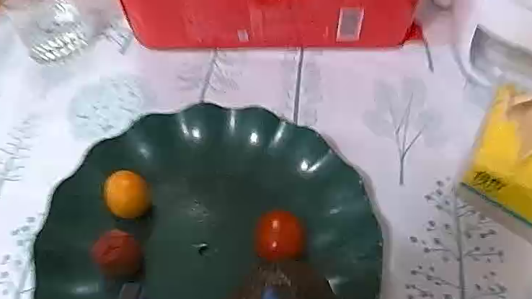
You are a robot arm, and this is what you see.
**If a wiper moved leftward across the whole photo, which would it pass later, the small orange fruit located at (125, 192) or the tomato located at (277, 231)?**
the small orange fruit

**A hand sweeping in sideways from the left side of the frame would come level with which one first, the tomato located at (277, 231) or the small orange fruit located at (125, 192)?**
the small orange fruit

